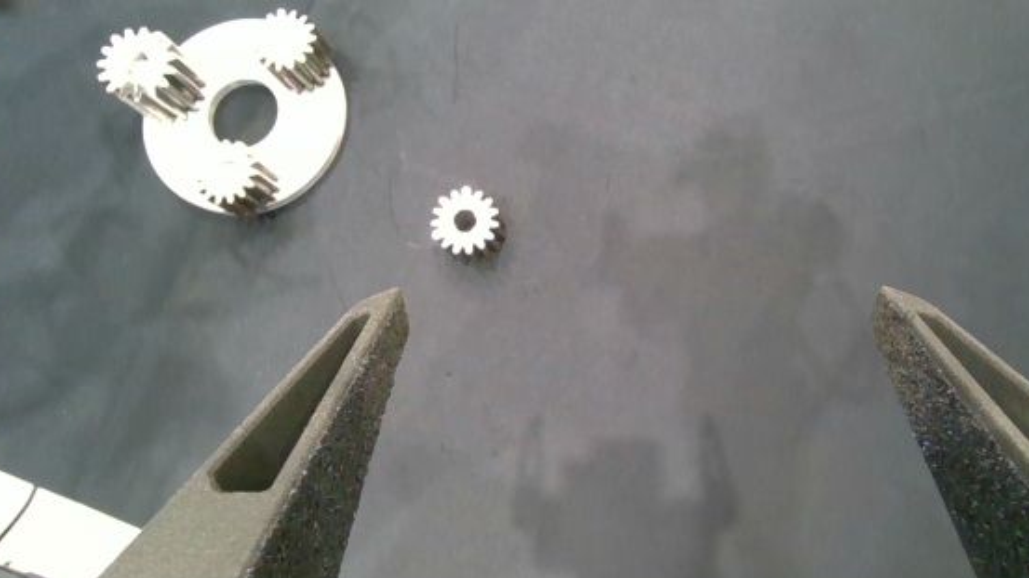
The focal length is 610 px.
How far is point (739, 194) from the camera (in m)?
0.392
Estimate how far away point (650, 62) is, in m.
0.407
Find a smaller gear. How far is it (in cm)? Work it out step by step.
Pixel: (469, 229)
Endpoints: (454, 190), (477, 258)
Apparent size = sqrt((477 - 454)**2 + (258 - 190)**2) = 72 px
Physical size ~ 4.5 cm
Distance from the camera = focal length * physical size / apparent size = 610 * 4.5 / 72 = 38.1 cm
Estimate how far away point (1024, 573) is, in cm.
8.0
